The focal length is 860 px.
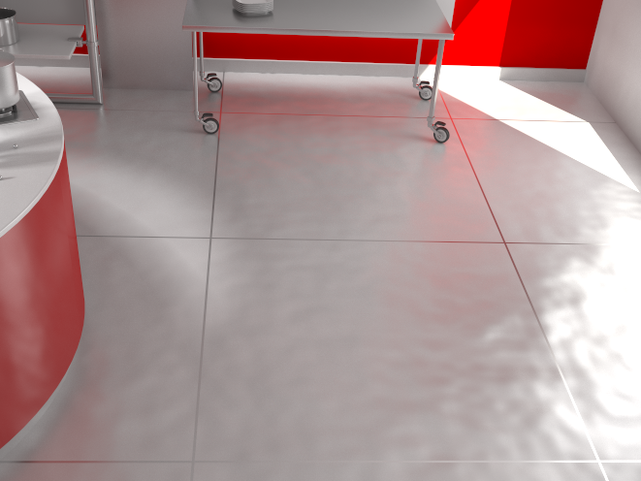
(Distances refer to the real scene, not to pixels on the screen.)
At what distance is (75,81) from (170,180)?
1.54m

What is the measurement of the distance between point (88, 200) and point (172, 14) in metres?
1.61

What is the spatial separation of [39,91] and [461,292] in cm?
206

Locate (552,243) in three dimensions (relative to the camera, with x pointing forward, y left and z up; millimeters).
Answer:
(4452, -1192, -19)

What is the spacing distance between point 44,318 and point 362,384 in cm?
127

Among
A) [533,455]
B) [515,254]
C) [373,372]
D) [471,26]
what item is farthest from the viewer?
[471,26]

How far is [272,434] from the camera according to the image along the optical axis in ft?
10.5

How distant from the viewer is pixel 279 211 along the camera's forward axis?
457 cm

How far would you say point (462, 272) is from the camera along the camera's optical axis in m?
4.19

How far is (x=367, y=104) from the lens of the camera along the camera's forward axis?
19.1 feet

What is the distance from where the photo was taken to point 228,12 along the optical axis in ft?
16.8

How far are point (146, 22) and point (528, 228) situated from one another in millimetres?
2762

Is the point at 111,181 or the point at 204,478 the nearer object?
the point at 204,478

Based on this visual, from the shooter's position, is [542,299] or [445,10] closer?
[542,299]

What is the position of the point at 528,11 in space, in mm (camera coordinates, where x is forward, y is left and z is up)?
(6074, -1433, 1580)

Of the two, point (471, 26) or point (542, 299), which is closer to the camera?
point (542, 299)

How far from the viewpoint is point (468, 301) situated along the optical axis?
13.1 ft

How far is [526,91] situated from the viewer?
20.2 feet

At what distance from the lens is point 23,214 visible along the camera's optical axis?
276 cm

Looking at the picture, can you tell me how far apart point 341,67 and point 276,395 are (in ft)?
11.1

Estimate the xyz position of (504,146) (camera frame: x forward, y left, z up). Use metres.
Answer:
(5.38, -1.14, 0.58)

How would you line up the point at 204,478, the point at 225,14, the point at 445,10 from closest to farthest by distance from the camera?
1. the point at 204,478
2. the point at 225,14
3. the point at 445,10

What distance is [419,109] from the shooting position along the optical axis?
5.79 m
